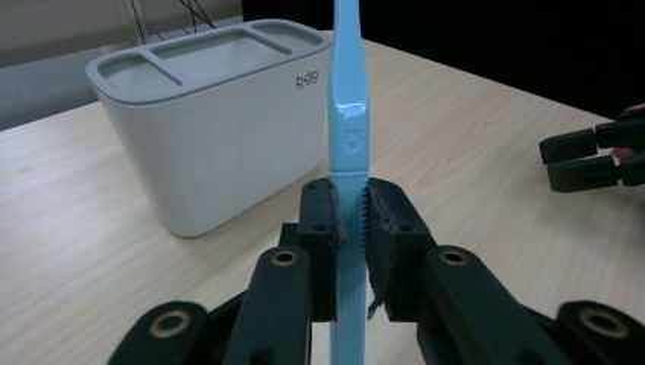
<question>From the camera, how far is the white holder at pixel (206, 114)?</question>
<answer>approximately 18.1 centimeters</answer>
<question>Given 11 centimeters, is point (222, 119) nearer the camera than that?</question>
<answer>no</answer>
<question>What's the camera's distance to point (82, 263)?</question>
<answer>approximately 21.8 centimeters</answer>
<question>How far away does point (189, 161) sit from the point where this was shot?</question>
<answer>approximately 19.2 centimeters</answer>
<question>If I drew a straight line from point (521, 186) to the white holder at pixel (206, 114), how long would it be?</question>
<answer>approximately 27.7 centimeters</answer>
